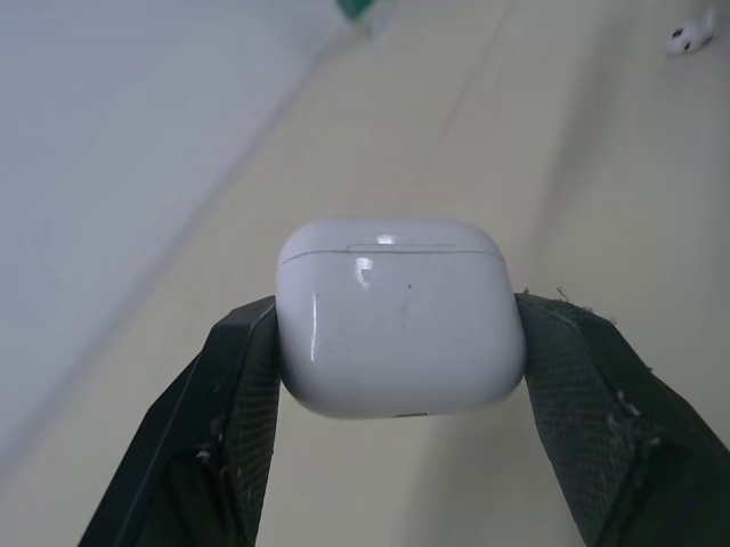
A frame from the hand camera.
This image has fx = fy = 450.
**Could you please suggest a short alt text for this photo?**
Gripper holding a glossy rounded case

**How far away from the viewer does the white earbud case at 399,312 sit? Report lengths in mm.**
87 mm.

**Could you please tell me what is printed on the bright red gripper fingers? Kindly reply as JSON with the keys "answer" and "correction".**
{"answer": null, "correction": "The gripper fingers are dark, not bright red, and no printing is visible on them."}

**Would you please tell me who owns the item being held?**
Can't tell from the photo

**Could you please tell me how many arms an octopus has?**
An octopus has eight arms.

**depth from camera for the spot at 396,229
Report lengths in mm.**
97 mm.

